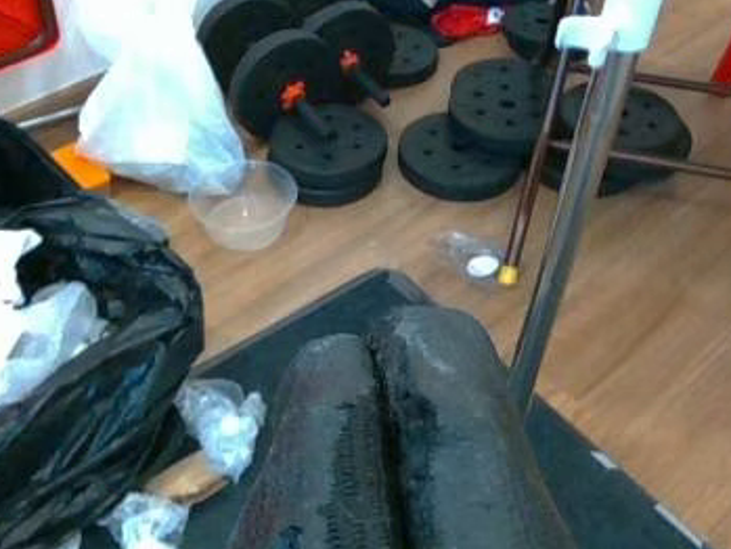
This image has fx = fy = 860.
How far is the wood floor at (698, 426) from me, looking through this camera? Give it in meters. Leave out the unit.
1.143
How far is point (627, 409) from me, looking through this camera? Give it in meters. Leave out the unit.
1.159
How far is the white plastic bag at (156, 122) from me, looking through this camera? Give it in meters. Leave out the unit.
1.361
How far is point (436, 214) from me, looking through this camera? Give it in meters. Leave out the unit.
1.405
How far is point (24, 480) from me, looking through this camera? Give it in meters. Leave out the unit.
0.907
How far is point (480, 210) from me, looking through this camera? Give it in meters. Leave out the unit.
1.411
